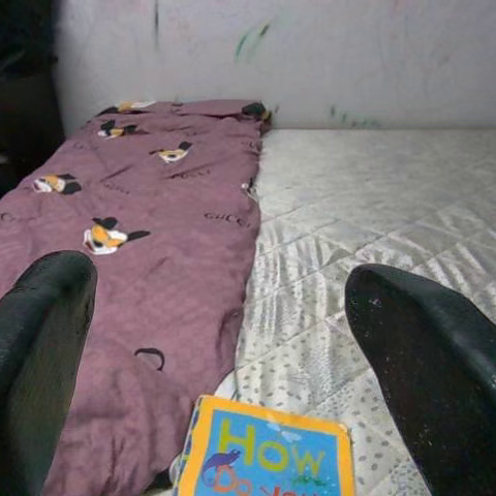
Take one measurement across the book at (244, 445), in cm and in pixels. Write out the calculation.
Real size ≈ 17.1 cm
Endpoints: (186, 445), (350, 445)
Size in pixels = 350 − 186 = 164 px
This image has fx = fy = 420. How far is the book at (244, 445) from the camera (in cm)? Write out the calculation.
Depth = focal length × real size / size in pixels = 420 × 17.1 / 164 = 43.8 cm
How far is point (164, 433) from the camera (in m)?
0.432
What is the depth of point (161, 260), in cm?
73.0
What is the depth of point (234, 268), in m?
0.698
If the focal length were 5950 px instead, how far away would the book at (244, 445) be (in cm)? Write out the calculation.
Depth = focal length × real size / size in pixels = 5950 × 17.1 / 164 = 620.4 cm
